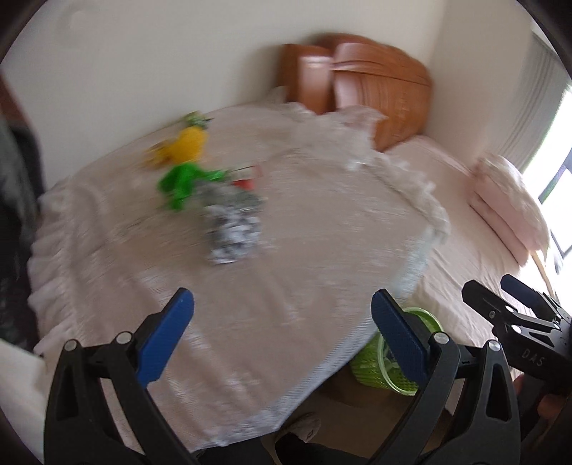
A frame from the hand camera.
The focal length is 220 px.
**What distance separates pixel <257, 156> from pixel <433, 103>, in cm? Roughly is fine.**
179 centimetres

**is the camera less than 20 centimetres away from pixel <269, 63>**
Nope

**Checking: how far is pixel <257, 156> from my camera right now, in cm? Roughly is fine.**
39 centimetres

